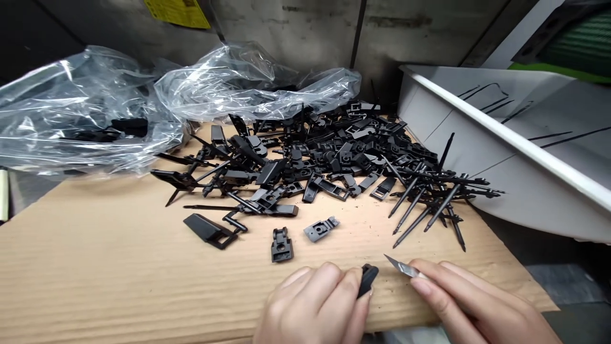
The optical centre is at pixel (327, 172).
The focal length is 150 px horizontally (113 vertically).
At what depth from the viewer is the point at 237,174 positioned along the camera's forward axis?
18.1 cm

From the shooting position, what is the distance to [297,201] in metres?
0.21

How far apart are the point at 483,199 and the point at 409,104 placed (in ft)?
0.91

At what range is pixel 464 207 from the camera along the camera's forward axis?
0.21m

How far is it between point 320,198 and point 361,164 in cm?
8.5

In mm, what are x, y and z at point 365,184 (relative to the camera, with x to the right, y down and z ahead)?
(52, 22, 207)

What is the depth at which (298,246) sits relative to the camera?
168mm

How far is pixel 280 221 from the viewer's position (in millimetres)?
188

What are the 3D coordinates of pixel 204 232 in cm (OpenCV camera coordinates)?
(-12.8, 8.4, 15.9)

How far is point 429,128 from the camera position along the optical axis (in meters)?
0.28

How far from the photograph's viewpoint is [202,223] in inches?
6.45

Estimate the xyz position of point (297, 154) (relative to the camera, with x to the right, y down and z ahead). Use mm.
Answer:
(-37, -30, 195)

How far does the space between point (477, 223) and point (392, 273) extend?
0.14 meters

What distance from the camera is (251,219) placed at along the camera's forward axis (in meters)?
0.19

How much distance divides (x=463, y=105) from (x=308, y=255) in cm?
30.2

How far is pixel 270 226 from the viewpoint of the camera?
18.3 cm

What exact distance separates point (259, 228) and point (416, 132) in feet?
1.17
